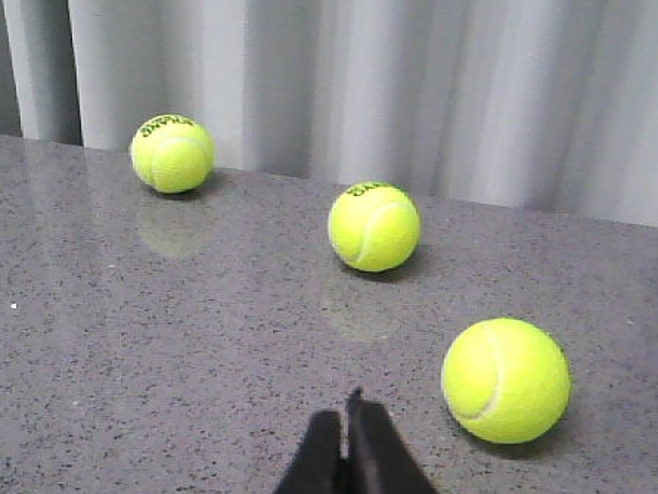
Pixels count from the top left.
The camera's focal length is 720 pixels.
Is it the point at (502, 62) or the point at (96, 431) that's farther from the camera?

the point at (502, 62)

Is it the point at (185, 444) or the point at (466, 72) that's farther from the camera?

the point at (466, 72)

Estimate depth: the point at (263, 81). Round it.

0.66 m

